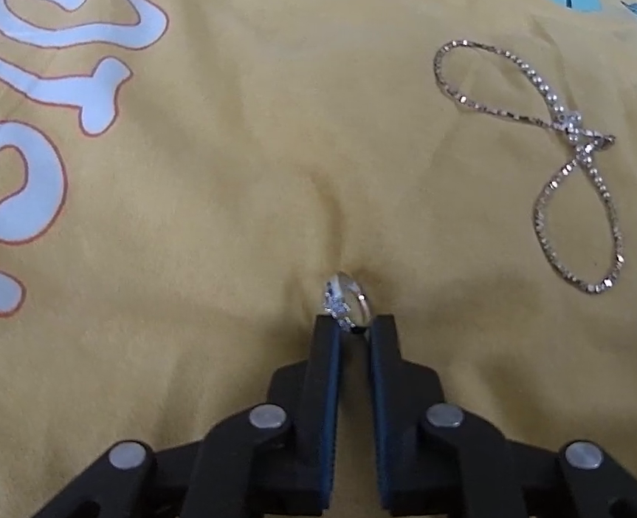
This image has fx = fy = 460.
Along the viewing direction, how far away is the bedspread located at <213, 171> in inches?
Roughly 5.4 in
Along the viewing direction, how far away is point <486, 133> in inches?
Roughly 6.6 in
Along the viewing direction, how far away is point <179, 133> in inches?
Roughly 5.5 in
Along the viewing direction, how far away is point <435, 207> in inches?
Roughly 5.7 in
